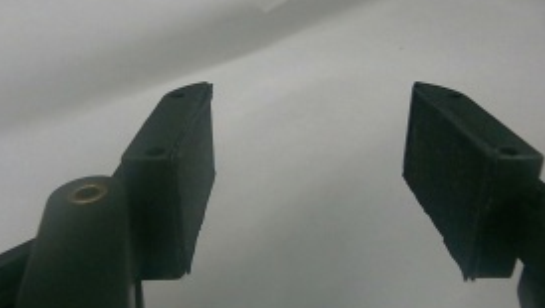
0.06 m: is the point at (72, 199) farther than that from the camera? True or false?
true
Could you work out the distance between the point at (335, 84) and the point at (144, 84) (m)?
I get 0.102 m.
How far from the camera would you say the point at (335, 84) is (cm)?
About 24.0 cm.
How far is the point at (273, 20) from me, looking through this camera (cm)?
It's roughly 27.3 cm from the lens.
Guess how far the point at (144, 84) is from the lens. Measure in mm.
The point at (144, 84) sits about 215 mm away.
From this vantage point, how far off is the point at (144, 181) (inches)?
Around 3.1 in.
